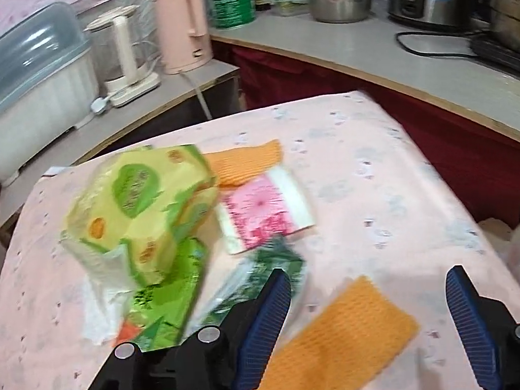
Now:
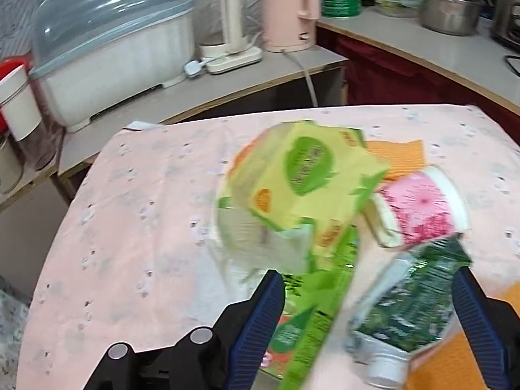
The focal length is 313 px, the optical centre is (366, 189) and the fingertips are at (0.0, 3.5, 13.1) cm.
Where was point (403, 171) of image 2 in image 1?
[253, 175]
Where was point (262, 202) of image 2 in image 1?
[97, 229]
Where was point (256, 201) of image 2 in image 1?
[91, 230]
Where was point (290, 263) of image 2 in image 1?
[126, 280]
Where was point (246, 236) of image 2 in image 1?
[96, 261]
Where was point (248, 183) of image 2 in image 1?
[84, 215]
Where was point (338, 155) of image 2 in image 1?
[163, 175]
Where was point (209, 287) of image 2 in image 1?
[90, 309]
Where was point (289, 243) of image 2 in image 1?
[116, 263]
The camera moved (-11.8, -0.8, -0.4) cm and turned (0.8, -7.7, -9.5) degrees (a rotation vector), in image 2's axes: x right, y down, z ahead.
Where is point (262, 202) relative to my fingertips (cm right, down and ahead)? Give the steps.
Match in image 1: (97, 229)
Lens distortion: too large to triangulate
Estimated depth ≈ 20.5 cm
Right of the camera ≈ -7.1 cm
Down from the camera ≈ 0.9 cm
From the fingertips = (right, down, depth) − fingertips = (-7.1, 0.9, 20.5) − (0.0, 3.5, 13.1) = (-7.1, -2.6, 7.4) cm
Between the fingers? no
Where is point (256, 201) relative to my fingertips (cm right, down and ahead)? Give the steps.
Match in image 1: (91, 230)
Lens distortion: too large to triangulate
Estimated depth ≈ 20.0 cm
Right of the camera ≈ -7.3 cm
Down from the camera ≈ 0.8 cm
From the fingertips = (right, down, depth) − fingertips = (-7.3, 0.8, 20.0) − (0.0, 3.5, 13.1) = (-7.3, -2.7, 6.9) cm
Between the fingers? no
